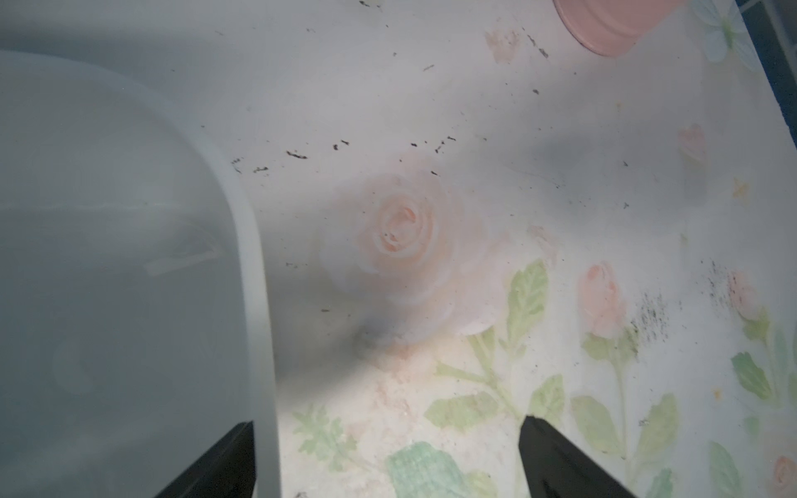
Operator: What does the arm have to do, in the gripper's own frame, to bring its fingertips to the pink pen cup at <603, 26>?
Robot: Right 153 mm, up 141 mm, forward 188 mm
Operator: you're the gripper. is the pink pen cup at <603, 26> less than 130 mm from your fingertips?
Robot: Nope
